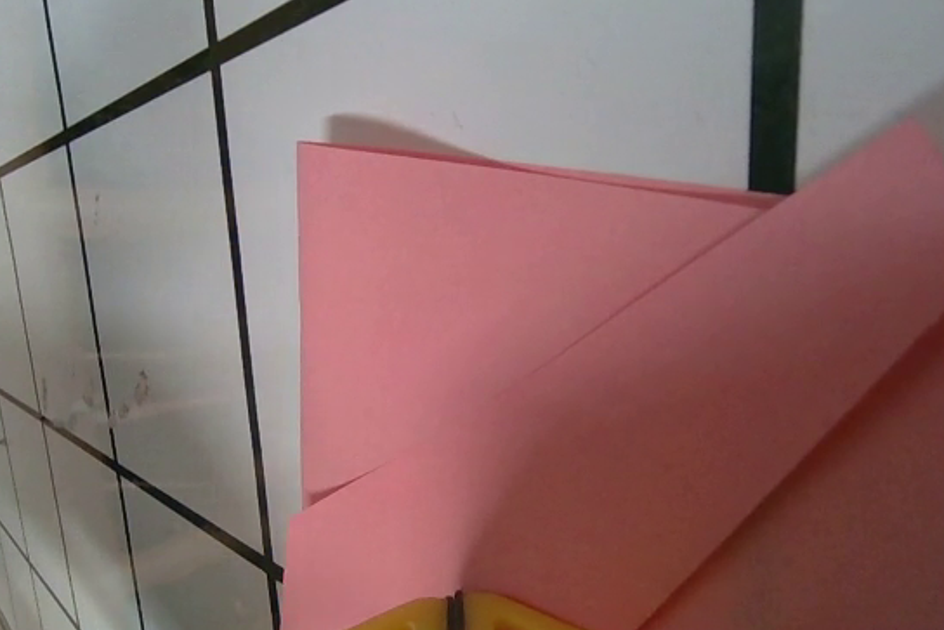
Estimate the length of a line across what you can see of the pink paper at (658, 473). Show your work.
True size ≈ 2.4 cm
Opposite edges: (576, 345), (709, 554)
Size in the image = √((709 − 576)² + (554 − 345)²) = 248 px
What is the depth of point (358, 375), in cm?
10.1
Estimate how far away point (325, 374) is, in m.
0.107
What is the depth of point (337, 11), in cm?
9.5
